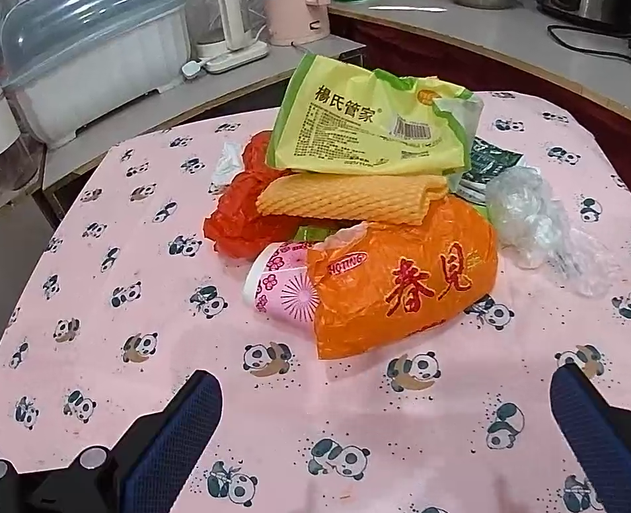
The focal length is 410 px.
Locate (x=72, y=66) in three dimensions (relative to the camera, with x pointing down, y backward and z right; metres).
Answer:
(-0.340, -0.598, -0.468)

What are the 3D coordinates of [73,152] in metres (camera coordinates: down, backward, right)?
(-0.191, -0.663, -0.473)

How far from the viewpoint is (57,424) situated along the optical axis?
0.885ft

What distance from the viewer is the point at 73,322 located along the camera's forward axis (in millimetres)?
344

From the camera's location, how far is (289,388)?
263 mm

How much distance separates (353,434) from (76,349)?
26.0 cm

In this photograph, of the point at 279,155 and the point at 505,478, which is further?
the point at 279,155

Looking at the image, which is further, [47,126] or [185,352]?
[47,126]

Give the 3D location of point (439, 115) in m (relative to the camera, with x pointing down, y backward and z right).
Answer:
(-0.111, -0.295, 0.095)

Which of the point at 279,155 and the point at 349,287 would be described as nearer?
the point at 349,287

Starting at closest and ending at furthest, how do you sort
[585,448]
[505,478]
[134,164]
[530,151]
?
1. [585,448]
2. [505,478]
3. [530,151]
4. [134,164]

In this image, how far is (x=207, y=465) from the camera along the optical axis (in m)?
0.23

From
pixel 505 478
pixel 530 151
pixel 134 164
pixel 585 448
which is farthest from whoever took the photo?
pixel 134 164

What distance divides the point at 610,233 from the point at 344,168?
245mm

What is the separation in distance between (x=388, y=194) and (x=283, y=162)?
7.9 cm

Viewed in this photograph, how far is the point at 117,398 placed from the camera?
0.28 meters

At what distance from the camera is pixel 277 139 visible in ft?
0.90

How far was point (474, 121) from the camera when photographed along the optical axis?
11.85 inches

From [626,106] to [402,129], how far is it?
1.164 ft

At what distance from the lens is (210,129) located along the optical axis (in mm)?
554

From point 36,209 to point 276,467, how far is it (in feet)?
2.21

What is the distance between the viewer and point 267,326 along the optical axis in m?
0.30

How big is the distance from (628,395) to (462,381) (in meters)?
0.12
